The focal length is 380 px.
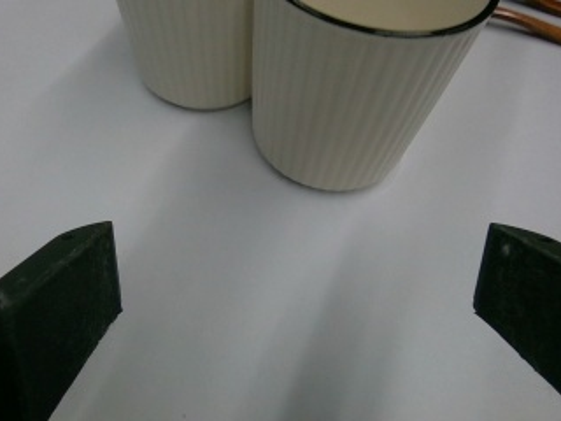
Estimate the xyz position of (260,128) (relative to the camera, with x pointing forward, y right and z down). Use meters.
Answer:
(0.192, -0.010, -0.041)

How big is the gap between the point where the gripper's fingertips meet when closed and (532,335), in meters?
0.062

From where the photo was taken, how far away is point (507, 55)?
276 millimetres

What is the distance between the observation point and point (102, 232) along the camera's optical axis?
81 mm

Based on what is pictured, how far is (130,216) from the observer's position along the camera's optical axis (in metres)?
0.185

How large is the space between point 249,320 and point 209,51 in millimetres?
128

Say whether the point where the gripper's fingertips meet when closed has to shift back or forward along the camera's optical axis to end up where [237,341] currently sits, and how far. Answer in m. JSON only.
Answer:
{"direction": "forward", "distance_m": 0.047}

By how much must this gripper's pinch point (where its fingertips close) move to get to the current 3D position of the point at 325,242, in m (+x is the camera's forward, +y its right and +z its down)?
(0.074, 0.017, 0.008)

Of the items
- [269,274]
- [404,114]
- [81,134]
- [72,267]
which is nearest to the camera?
[72,267]

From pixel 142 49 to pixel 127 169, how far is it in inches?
2.45

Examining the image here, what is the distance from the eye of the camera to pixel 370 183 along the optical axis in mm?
196

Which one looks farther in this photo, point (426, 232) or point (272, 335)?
point (426, 232)

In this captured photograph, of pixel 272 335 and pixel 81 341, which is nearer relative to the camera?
pixel 81 341

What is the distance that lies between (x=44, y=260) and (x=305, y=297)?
4.82 inches

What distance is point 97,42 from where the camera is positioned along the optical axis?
0.809 ft

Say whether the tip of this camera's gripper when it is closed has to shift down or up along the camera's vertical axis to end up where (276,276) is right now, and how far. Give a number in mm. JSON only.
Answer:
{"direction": "down", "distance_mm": 23}

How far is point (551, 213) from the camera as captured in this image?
8.25 inches

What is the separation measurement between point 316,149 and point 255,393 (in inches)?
4.15

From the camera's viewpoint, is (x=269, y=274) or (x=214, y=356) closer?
(x=214, y=356)

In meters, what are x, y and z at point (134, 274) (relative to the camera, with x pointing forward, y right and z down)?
(0.171, -0.067, 0.029)

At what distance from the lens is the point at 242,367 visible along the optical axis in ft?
0.513

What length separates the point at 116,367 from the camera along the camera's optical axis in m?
0.151

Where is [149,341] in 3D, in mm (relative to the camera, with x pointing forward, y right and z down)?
(157, -55, 55)

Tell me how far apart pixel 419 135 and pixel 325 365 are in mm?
144

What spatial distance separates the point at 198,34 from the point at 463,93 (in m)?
0.174

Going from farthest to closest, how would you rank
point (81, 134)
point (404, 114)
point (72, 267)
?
point (81, 134)
point (404, 114)
point (72, 267)

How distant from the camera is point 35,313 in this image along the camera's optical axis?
0.198 ft
